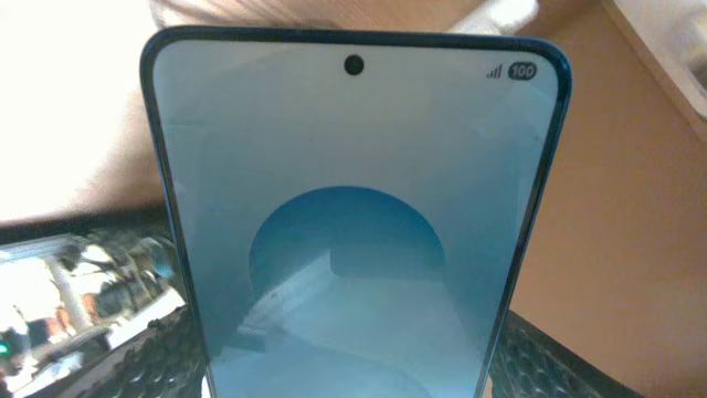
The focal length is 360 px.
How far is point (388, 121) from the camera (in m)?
0.064
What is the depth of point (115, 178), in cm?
37.5
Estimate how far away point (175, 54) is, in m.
0.061
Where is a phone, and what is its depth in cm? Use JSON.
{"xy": [355, 144], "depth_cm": 6.6}
